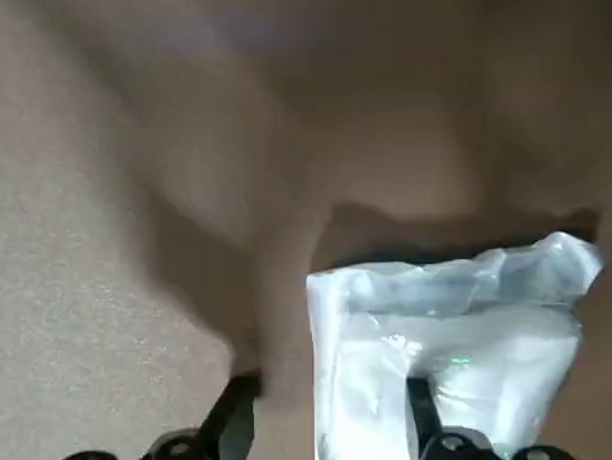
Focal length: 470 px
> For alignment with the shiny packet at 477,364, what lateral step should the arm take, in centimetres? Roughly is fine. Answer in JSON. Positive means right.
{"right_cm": 5}
